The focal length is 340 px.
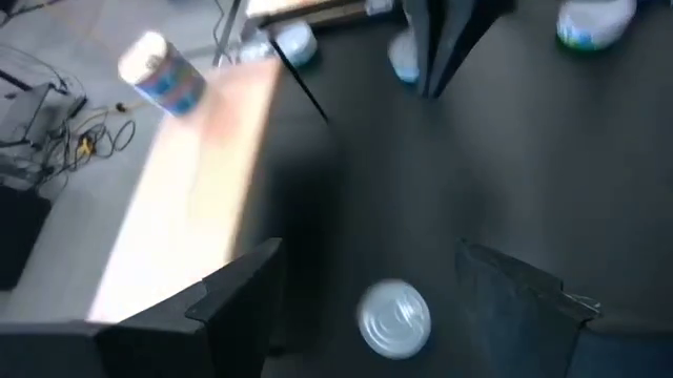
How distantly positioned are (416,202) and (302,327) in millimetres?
245

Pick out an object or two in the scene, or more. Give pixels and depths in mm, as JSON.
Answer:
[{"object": "silver tin", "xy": [394, 317], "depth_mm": 414}]

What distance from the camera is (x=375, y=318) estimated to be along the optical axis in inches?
16.66

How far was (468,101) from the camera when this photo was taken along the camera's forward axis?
0.533 m

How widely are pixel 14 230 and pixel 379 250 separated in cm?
262.4

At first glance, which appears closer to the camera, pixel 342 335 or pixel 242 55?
pixel 342 335

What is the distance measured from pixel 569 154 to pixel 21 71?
165.59 inches

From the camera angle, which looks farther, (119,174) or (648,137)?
(119,174)

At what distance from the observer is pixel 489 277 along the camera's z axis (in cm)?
8.4

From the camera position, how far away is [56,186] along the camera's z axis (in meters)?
2.330

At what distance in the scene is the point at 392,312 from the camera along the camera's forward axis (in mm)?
418

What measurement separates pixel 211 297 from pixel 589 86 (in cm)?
58.2

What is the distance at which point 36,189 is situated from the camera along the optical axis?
7.794ft

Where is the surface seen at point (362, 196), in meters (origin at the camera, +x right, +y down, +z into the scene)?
(0.036, 0.007, 0.533)

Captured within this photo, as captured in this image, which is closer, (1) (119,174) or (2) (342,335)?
(2) (342,335)

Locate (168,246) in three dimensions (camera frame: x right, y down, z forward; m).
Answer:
(-0.220, 0.070, 0.438)

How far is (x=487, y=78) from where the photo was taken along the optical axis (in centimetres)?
53.7

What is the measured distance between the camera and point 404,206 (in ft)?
1.648
